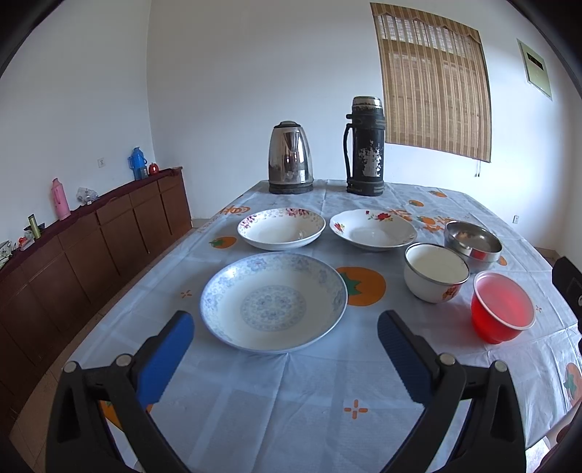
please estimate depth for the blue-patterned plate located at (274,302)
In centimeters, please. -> 28.4 cm.
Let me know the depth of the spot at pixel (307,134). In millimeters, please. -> 1801 mm.
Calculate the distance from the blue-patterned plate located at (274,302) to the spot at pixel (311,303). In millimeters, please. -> 49 mm.
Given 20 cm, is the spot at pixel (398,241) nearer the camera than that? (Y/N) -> N.
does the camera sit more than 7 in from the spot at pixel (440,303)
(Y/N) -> Y.
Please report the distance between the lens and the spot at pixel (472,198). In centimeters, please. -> 68.5 cm.
